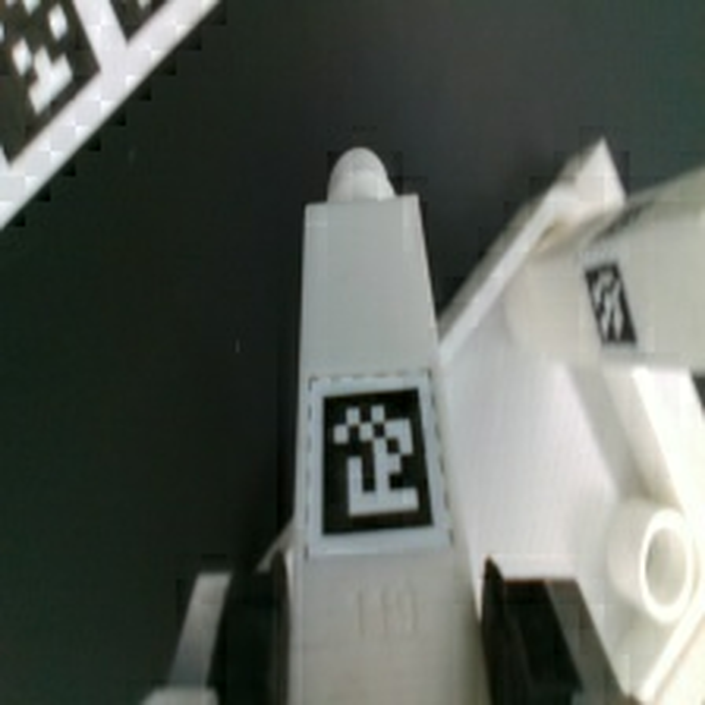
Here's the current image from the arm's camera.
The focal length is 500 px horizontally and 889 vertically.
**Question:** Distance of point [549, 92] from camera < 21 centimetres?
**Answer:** No.

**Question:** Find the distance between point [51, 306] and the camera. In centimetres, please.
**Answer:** Around 22.8 centimetres.

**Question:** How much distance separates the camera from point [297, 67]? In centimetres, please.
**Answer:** Around 25.1 centimetres.

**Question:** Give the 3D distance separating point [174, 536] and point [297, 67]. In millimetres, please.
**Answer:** Around 143 millimetres.

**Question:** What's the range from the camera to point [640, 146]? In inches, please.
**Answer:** Around 11.4 inches.

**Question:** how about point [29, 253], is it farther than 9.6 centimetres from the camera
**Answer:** Yes.

